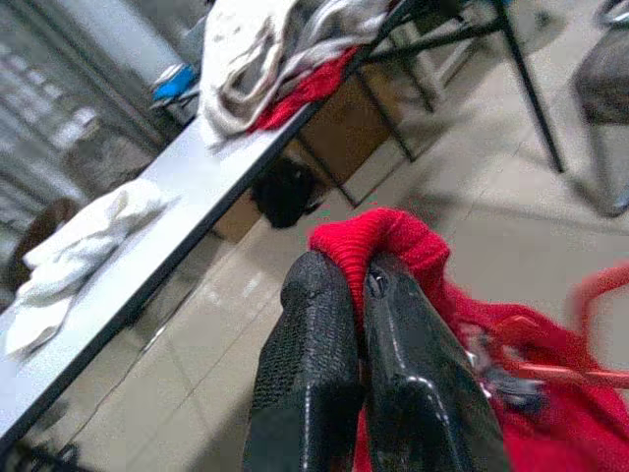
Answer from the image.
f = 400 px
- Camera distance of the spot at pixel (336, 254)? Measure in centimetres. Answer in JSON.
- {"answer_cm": 8.1}
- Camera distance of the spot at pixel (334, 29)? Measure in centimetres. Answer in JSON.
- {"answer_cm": 64.7}
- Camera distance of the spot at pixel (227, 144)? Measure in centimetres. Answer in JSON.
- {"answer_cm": 74.9}
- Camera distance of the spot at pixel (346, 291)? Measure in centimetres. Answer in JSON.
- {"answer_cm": 7.3}
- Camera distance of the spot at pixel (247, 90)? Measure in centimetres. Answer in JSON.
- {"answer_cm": 70.4}
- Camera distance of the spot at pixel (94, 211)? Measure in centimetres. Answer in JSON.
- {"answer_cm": 73.3}
